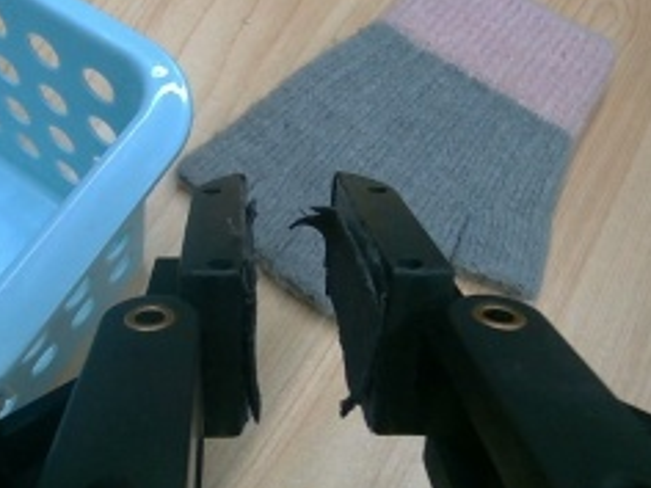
The blue basket seen at column 78, row 84 lies at roughly 12.5 cm from the camera.
Point column 346, row 34 appears at a camera distance of 23.8 cm.
Of the pair point column 139, row 274 and point column 539, row 106, the one farther out is point column 539, row 106.
In camera coordinates, point column 224, row 108 has a depth of 21.0 cm.
